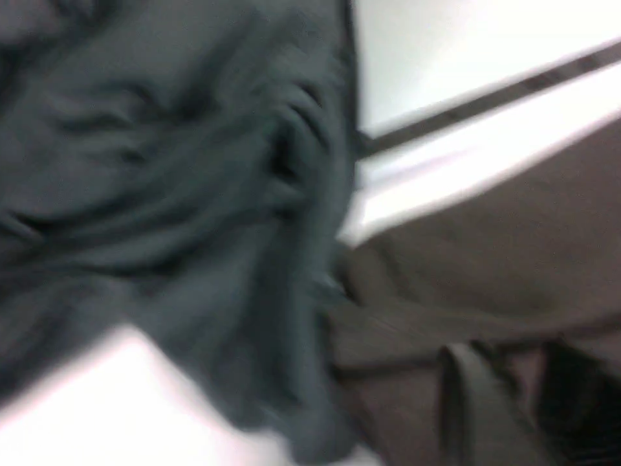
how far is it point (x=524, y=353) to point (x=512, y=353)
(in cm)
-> 0.3 centimetres
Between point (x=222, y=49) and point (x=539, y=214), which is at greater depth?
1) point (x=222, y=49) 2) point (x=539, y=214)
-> 2
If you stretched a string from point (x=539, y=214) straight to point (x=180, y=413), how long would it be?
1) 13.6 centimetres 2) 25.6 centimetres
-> 1
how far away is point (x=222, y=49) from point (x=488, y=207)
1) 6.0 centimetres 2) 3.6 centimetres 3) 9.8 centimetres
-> 3
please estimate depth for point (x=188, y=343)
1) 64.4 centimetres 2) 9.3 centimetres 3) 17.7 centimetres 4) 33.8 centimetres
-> 3
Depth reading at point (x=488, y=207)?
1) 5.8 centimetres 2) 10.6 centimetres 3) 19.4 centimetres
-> 3
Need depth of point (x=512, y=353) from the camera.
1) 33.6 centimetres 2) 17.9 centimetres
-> 2
